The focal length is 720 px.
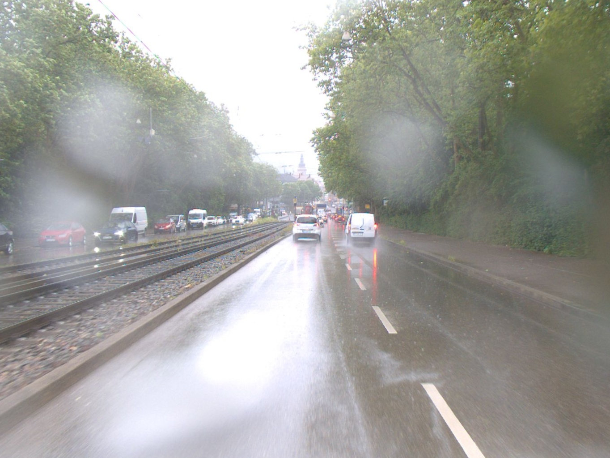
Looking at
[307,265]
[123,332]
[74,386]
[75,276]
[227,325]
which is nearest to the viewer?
[74,386]

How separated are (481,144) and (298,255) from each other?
1293 cm

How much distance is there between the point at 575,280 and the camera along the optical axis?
1545 centimetres

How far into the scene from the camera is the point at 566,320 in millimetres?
11243

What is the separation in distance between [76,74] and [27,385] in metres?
43.5

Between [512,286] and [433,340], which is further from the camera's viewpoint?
[512,286]

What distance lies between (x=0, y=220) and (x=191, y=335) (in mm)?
42419

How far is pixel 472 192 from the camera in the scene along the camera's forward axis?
3864 centimetres

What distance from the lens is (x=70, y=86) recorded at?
44837 millimetres

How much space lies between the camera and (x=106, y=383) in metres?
6.71

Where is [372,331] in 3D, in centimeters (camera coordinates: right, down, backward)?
(91, 131, -971)

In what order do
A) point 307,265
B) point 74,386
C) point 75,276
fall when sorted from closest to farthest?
point 74,386, point 75,276, point 307,265

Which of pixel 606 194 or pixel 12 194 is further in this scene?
pixel 12 194

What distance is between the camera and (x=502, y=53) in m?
24.1

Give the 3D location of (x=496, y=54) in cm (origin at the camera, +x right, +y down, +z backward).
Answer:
(669, -580, -2486)

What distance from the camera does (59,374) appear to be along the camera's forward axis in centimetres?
649

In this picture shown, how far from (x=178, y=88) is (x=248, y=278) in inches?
2414

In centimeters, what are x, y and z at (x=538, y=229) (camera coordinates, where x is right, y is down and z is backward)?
(929, 0, -2835)

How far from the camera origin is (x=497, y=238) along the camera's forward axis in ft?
116

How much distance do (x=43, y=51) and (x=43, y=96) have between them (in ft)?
23.7

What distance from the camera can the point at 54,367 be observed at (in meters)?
6.72

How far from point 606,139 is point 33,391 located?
56.5 ft
